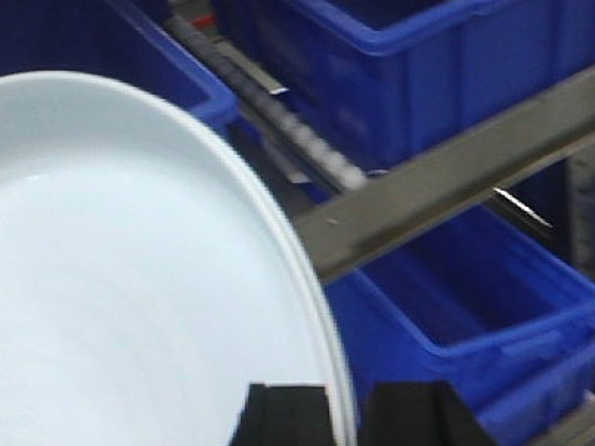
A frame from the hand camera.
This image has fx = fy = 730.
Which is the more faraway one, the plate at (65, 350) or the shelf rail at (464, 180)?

the shelf rail

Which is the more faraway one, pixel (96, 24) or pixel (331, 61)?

pixel (96, 24)

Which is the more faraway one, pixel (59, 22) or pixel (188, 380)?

pixel (59, 22)

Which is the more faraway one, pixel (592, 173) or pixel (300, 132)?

pixel (592, 173)

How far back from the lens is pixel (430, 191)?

approx. 799 millimeters

